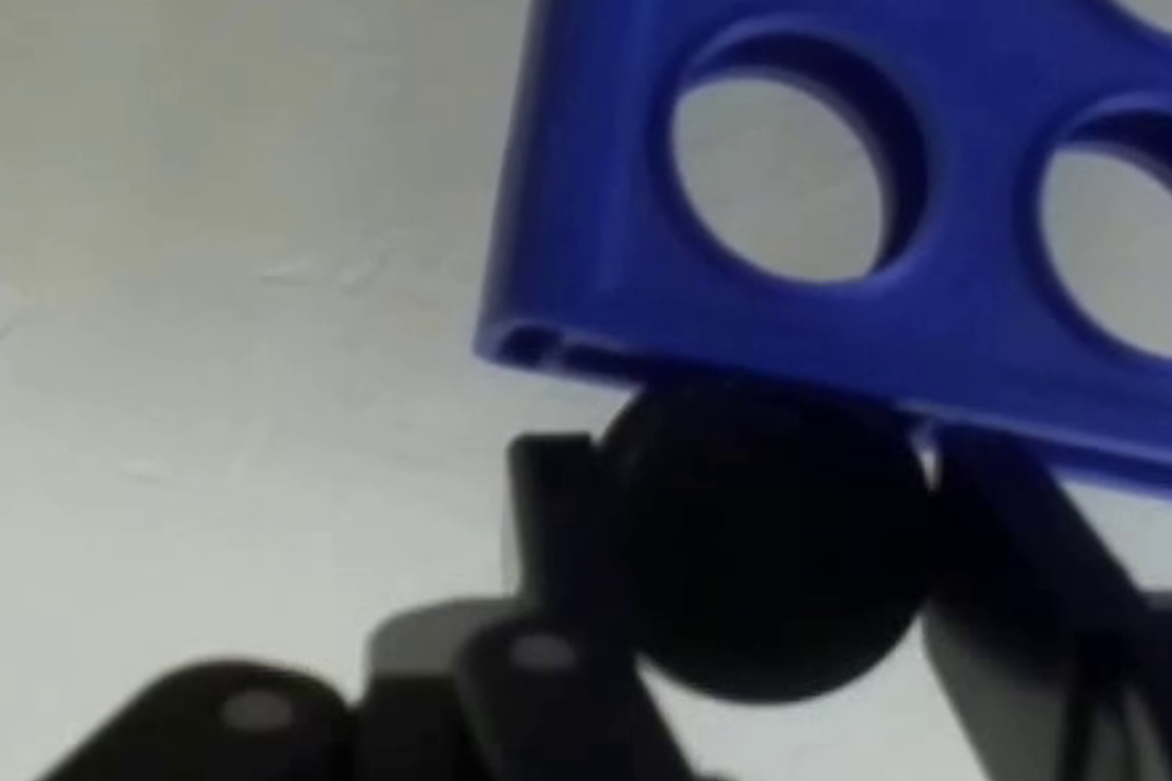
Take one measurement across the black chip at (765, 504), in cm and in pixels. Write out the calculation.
Actual size ≈ 2.7 cm
Edges: (765, 391), (765, 705)
Size in the image = 705 − 391 = 314 px
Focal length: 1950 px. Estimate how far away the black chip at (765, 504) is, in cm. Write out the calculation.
Depth = focal length × actual size ÷ size in the image = 1950 × 2.7 ÷ 314 = 16.8 cm
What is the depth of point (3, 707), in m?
0.279
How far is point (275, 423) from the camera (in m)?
0.296
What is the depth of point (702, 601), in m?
0.167
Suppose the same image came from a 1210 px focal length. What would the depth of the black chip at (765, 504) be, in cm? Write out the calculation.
Depth = focal length × actual size ÷ size in the image = 1210 × 2.7 ÷ 314 = 10.4 cm
